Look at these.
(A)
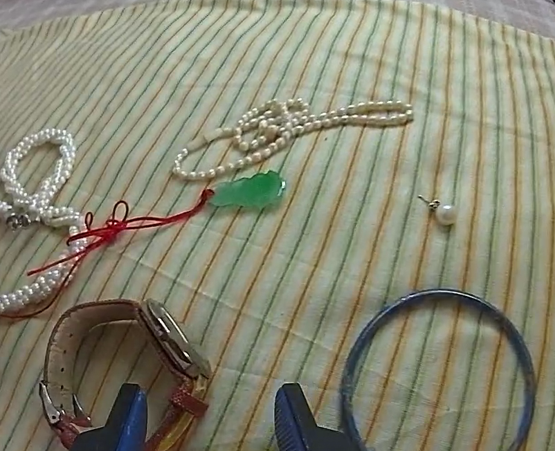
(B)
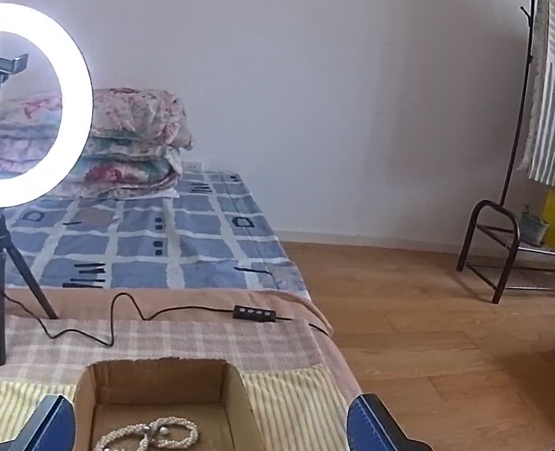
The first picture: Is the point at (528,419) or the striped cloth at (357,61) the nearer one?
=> the point at (528,419)
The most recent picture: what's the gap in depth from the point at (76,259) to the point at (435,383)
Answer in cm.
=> 27.6 cm
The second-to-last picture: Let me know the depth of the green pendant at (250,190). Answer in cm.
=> 17.2 cm
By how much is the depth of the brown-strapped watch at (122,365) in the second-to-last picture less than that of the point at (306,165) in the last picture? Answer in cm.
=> 172.2 cm
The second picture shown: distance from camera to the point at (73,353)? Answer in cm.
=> 51.9 cm
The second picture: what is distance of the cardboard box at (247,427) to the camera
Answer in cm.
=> 39.1 cm
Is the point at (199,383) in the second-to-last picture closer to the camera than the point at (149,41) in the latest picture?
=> yep
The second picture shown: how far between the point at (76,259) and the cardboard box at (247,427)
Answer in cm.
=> 60.5 cm
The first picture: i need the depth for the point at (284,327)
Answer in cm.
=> 14.3 cm
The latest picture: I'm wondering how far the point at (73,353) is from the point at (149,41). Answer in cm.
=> 138.9 cm
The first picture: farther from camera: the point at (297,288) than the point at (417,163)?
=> nope
